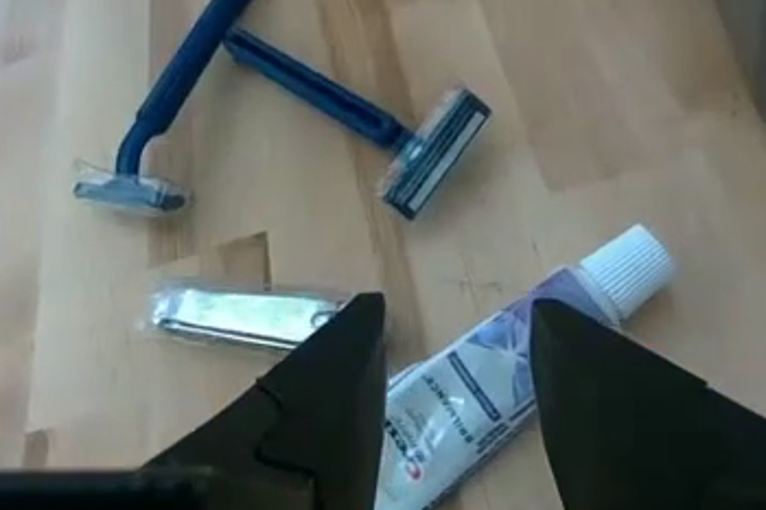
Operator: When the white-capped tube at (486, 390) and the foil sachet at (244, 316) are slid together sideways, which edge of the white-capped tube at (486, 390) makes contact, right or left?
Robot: left
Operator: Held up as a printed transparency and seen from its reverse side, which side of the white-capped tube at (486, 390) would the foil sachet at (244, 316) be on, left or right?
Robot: right
